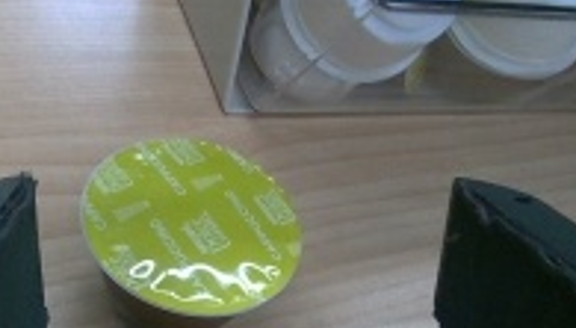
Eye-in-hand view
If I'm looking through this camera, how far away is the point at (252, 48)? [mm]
228 millimetres

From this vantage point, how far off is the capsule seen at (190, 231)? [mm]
146 millimetres

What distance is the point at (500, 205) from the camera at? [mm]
99 millimetres

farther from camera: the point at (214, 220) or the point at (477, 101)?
The point at (477, 101)

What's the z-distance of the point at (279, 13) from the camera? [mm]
210 millimetres

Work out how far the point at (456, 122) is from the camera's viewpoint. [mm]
277 millimetres

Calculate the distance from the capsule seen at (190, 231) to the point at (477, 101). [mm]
167 millimetres

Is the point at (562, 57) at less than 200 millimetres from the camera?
No

